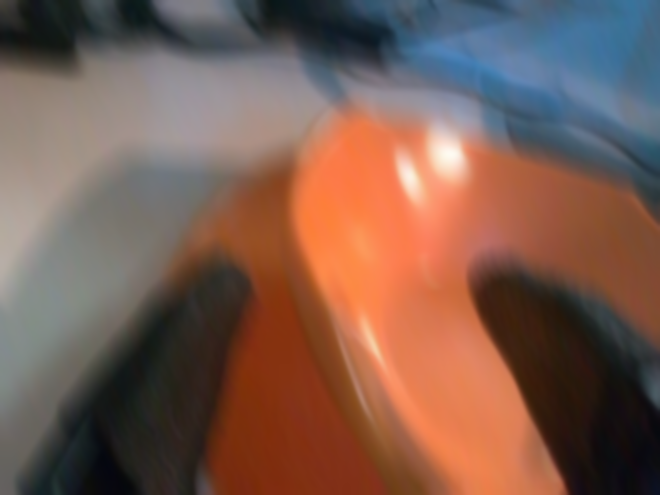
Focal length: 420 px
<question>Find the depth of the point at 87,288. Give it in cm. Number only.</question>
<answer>15.0</answer>
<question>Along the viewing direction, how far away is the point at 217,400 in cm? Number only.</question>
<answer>8.0</answer>
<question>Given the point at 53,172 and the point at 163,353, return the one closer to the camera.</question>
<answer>point at 163,353</answer>
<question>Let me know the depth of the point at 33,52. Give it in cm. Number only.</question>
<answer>22.6</answer>
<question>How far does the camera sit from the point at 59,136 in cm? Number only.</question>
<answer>19.6</answer>
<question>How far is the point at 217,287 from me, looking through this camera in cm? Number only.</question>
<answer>8.5</answer>
